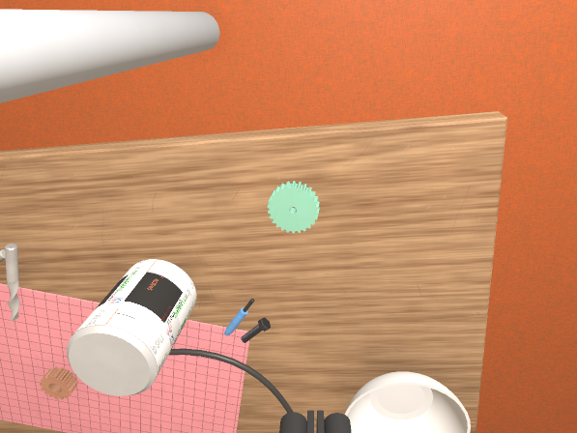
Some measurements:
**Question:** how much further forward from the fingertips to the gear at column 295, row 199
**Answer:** Around 247 mm forward.

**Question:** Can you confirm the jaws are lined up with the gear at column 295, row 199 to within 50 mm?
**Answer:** yep

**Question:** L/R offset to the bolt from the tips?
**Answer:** 58 mm left, roughly.

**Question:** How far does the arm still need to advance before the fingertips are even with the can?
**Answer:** Something like 176 mm.

